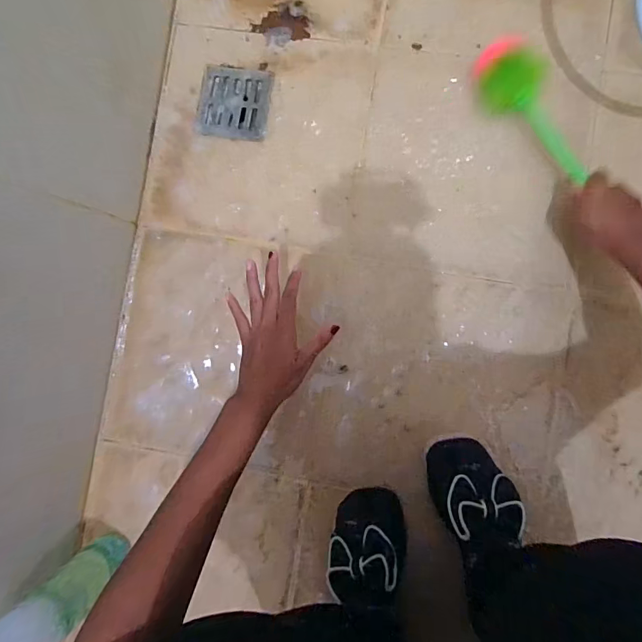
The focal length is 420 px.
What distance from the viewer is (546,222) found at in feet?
1.71

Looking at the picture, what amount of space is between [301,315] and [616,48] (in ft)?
1.77

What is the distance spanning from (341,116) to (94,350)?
45.3cm

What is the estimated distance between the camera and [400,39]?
0.54 metres

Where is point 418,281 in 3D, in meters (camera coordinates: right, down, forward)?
(0.132, -0.055, 0.552)

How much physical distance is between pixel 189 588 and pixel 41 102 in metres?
0.48

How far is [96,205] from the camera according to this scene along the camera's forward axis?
1.734ft

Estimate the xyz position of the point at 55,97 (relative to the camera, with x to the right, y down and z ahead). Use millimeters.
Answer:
(-278, -239, 448)

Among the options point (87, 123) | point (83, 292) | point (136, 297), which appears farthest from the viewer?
point (136, 297)

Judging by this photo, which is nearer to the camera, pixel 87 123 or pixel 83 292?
pixel 87 123

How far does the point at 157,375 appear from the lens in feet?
1.98

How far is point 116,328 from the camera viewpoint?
1.977 feet

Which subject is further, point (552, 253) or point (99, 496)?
point (99, 496)

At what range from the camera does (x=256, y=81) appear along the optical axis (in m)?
0.58

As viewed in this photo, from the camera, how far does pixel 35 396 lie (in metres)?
0.51

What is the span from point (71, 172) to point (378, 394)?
45.2 centimetres

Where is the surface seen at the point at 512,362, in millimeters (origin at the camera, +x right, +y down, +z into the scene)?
(246, 51, 531)

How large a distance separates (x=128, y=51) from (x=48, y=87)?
0.13 meters

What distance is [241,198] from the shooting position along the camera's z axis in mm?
581

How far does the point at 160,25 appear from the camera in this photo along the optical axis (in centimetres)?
55.2

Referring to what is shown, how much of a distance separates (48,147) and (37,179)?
0.121ft

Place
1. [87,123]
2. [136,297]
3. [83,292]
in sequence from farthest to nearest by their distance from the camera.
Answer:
[136,297] → [83,292] → [87,123]

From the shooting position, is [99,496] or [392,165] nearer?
[392,165]
